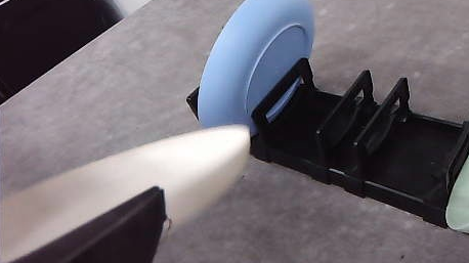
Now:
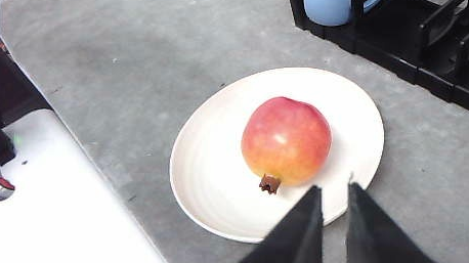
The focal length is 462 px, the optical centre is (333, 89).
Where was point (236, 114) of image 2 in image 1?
hidden
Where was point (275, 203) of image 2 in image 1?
out of view
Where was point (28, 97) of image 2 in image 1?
out of view
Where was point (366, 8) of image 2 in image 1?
[270, 117]
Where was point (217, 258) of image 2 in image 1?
out of view
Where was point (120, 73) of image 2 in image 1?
hidden
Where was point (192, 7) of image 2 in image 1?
[109, 142]
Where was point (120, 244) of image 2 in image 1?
out of view
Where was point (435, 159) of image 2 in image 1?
out of view
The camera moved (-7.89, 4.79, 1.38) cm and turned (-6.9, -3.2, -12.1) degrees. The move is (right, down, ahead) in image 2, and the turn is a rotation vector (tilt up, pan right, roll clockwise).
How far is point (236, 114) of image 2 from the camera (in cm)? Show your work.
In image 1: hidden, so can't triangulate
Depth: about 48.3 cm
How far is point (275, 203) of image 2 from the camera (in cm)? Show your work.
In image 1: out of view, so can't triangulate
Depth: about 41.0 cm
